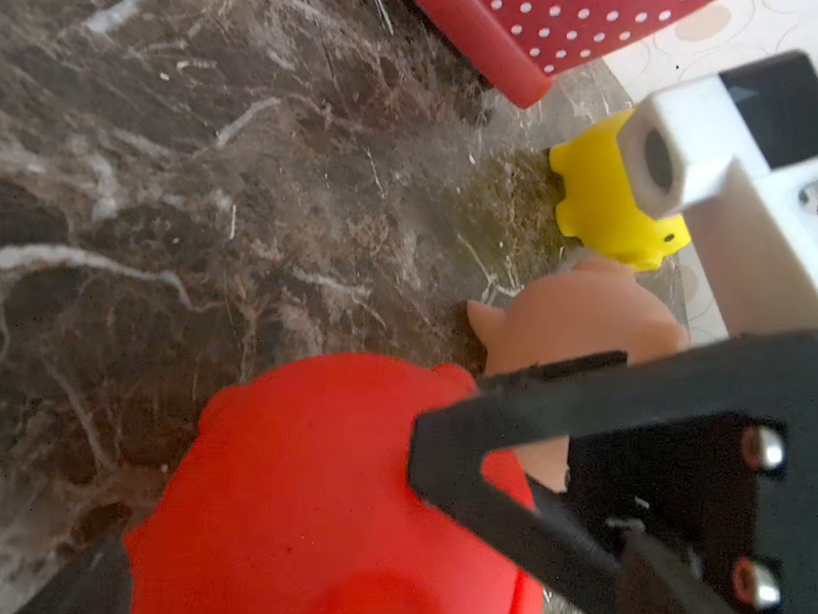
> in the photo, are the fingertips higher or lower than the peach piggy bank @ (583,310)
The fingertips are lower in the photo.
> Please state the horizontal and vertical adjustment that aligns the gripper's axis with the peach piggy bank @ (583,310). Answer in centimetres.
The gripper should go 10.5 centimetres to the right and 5.7 centimetres down.
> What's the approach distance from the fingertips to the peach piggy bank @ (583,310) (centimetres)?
Something like 16.9 centimetres.
